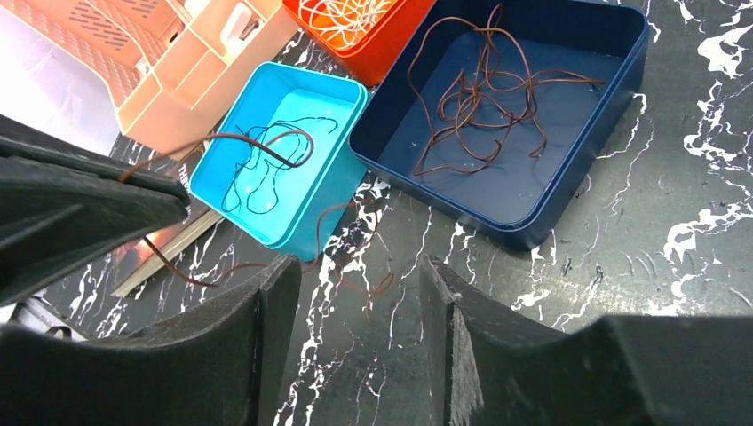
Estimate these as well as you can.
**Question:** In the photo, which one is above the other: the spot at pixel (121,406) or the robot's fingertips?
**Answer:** the robot's fingertips

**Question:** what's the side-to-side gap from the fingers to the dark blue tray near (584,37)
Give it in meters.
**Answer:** right by 0.183m

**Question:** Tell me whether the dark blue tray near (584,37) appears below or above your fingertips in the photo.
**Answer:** above

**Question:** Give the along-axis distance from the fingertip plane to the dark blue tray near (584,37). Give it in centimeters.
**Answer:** 23.2cm

